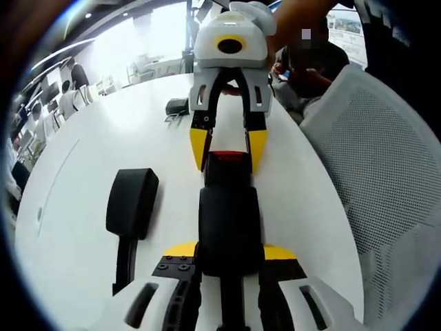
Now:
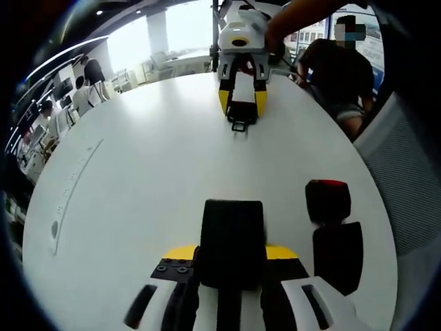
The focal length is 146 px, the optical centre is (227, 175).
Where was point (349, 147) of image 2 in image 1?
[291, 128]
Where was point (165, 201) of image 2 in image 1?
[110, 178]
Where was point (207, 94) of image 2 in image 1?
[164, 95]
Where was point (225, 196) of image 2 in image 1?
hidden
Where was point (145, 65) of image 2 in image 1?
[129, 68]
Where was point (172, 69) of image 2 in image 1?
[153, 72]
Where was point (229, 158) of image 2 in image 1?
[159, 144]
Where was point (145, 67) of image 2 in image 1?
[129, 71]
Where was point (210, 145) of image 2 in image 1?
[149, 136]
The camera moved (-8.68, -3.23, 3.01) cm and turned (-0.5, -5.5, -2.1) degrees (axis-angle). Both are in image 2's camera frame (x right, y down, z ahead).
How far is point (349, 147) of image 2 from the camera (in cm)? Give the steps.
In image 1: (291, 128)
Lens distortion: too large to triangulate
Estimated depth ≈ 20.4 cm
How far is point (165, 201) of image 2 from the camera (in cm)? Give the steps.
In image 1: (110, 178)
Lens distortion: too large to triangulate
Estimated depth ≈ 14.9 cm
